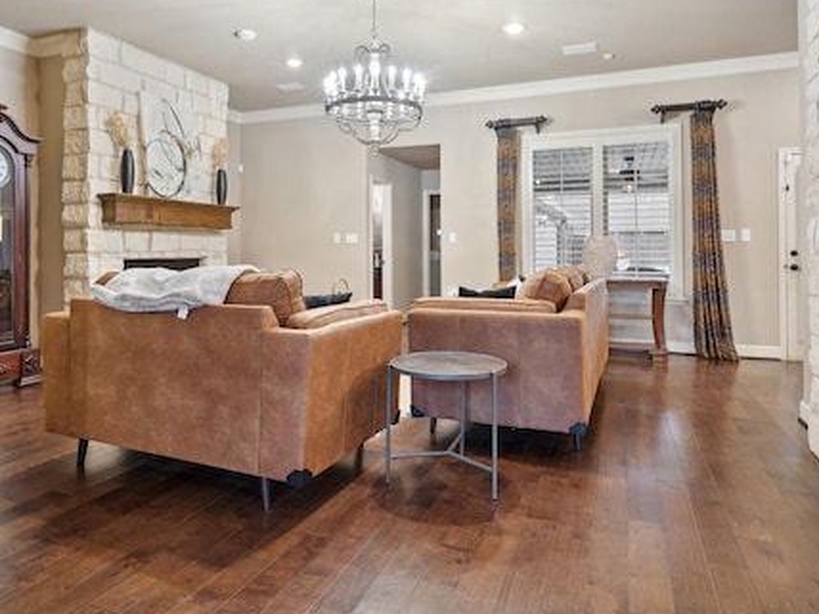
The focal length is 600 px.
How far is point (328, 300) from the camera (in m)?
2.757
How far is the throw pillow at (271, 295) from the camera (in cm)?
240.4
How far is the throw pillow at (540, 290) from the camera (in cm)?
316.2
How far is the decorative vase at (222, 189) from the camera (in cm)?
621.5
